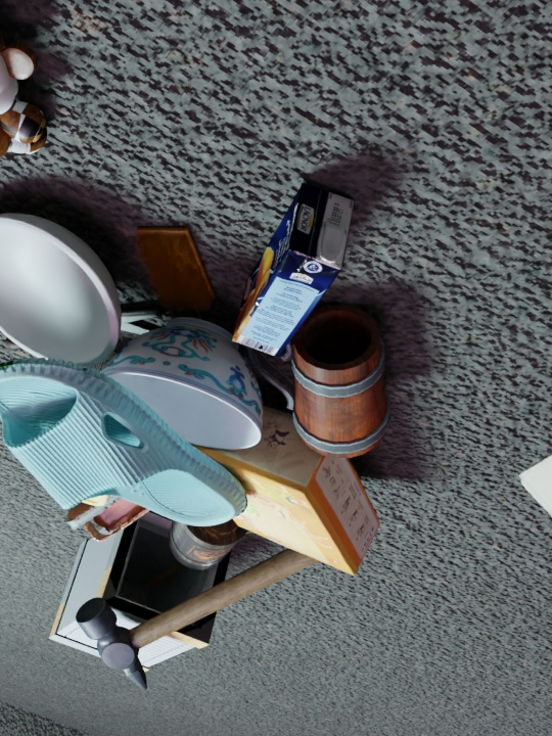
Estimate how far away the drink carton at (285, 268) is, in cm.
67.1
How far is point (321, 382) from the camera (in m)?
0.726
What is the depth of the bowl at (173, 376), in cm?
78.7
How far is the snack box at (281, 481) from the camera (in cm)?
90.3
